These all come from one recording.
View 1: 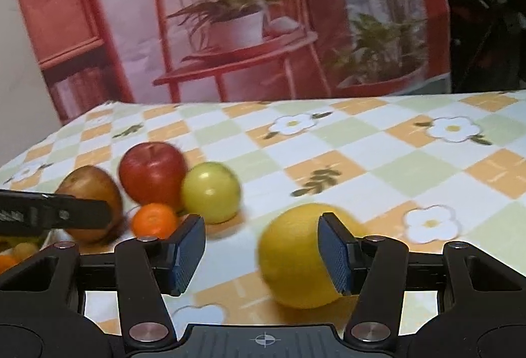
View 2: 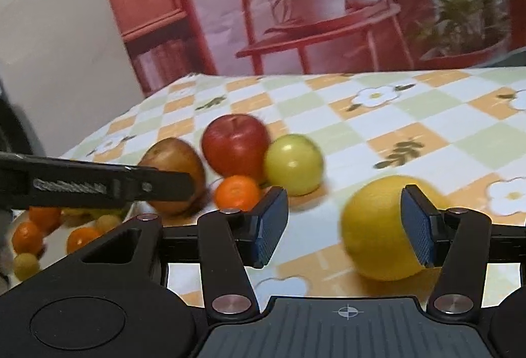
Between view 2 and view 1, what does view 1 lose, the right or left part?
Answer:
Left
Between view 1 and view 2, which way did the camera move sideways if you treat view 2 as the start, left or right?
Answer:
Right
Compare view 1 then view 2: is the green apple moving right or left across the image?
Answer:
Right
